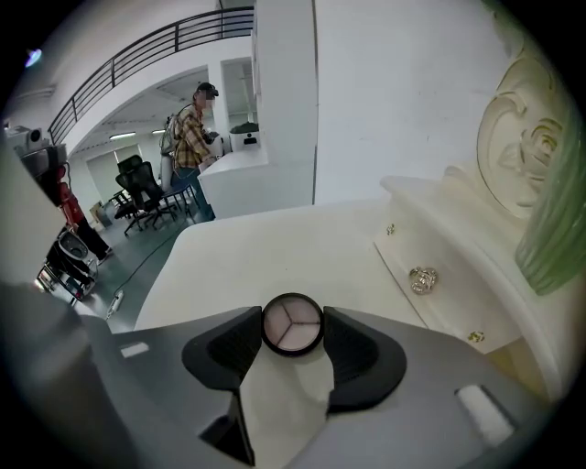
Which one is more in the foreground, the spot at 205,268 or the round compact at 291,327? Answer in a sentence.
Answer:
The round compact at 291,327 is nearer the lens.
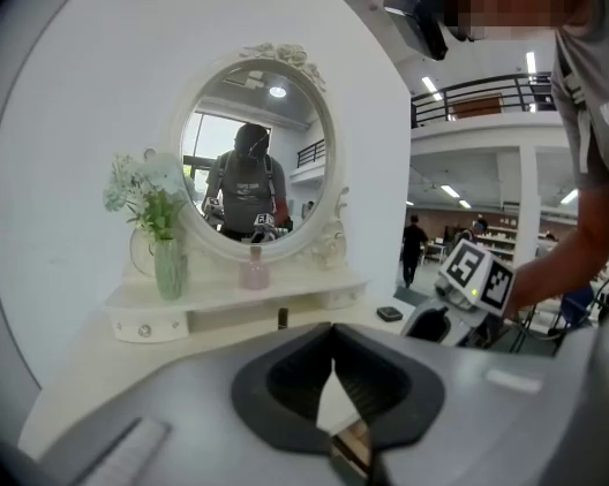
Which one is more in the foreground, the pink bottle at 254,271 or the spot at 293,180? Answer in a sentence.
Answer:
The pink bottle at 254,271 is nearer the lens.
